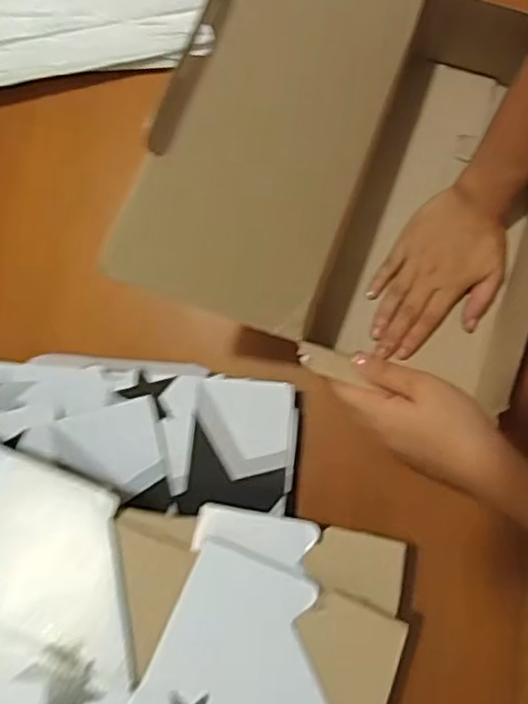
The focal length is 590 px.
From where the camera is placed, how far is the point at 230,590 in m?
0.423

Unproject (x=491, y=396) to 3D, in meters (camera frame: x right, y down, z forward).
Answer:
(0.196, 0.032, 0.490)

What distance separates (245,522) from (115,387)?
146mm

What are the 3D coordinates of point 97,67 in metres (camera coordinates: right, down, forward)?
(-0.141, -0.252, 0.504)

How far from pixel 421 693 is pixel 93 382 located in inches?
13.14

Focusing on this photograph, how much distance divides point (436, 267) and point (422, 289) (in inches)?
0.84

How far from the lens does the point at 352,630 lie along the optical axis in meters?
0.416

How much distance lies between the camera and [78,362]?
0.505m

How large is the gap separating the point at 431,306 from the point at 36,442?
31.5cm

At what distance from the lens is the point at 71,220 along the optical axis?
0.617m

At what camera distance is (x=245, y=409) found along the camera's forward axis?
1.586 feet

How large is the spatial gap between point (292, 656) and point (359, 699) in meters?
0.048

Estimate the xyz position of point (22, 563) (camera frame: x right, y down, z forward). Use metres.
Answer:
(-0.136, 0.115, 0.424)

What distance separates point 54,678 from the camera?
0.408 m

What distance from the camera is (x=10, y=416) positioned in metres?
0.503

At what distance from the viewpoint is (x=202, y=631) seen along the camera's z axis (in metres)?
0.415

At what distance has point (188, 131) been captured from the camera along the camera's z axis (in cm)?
31.9
